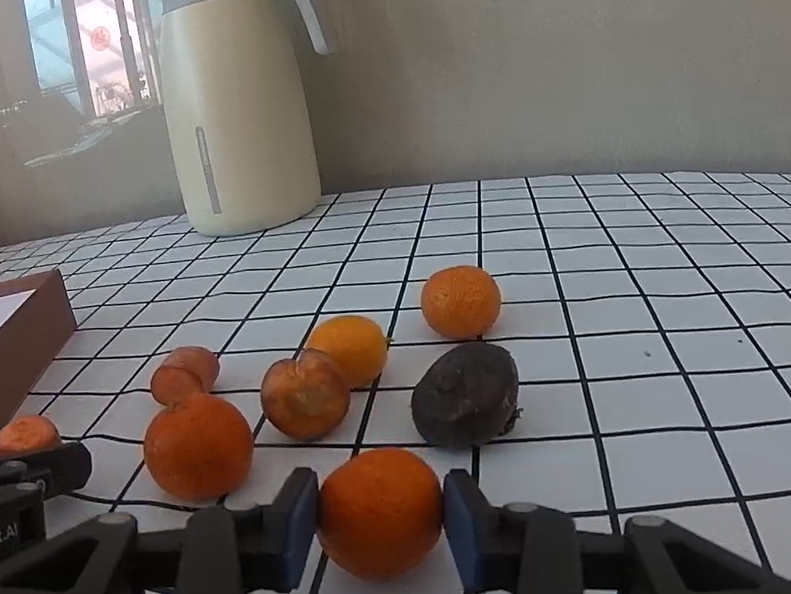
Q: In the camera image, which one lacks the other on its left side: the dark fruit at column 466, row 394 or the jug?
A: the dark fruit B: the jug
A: B: the jug
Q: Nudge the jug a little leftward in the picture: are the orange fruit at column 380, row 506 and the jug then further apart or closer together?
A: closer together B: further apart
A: B: further apart
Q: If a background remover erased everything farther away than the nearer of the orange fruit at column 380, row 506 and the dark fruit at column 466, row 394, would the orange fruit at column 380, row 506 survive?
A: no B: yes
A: B: yes
